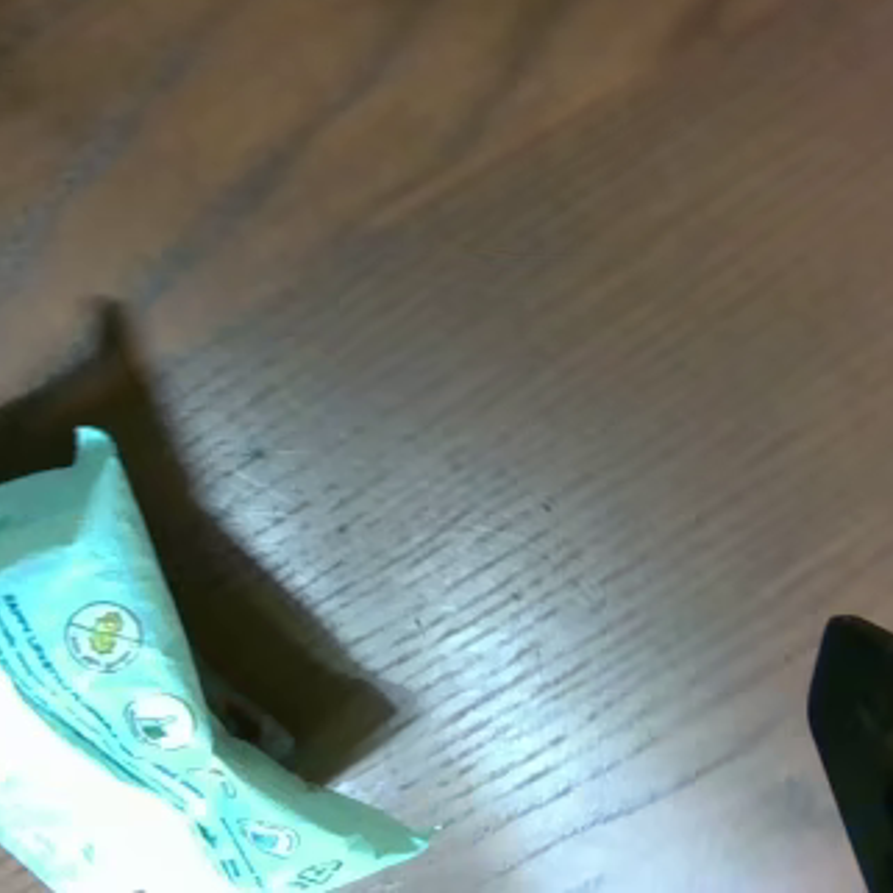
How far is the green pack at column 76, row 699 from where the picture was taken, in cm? 15.7 cm.
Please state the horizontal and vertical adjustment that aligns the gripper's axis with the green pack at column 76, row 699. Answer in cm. 4.5 cm left and 4.3 cm down.
